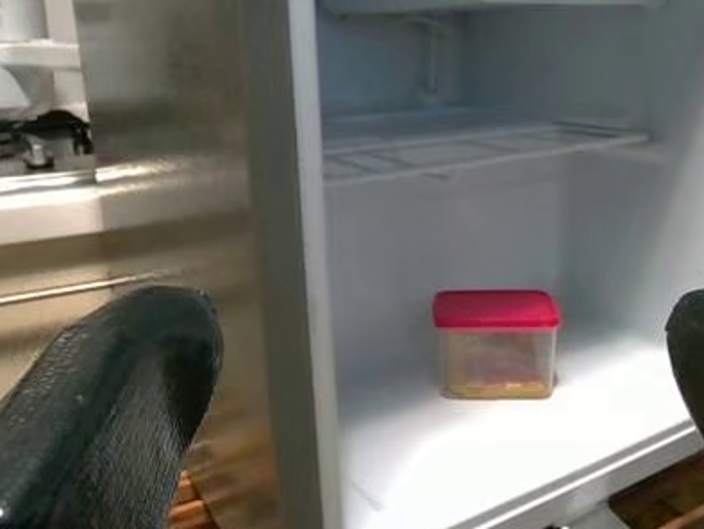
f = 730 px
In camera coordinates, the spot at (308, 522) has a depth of 369 mm.
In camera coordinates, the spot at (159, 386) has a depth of 80 mm.
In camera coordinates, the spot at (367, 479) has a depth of 461 mm.
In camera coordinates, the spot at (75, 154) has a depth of 808 mm.
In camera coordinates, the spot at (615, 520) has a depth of 459 mm.
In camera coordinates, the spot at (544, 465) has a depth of 465 mm.
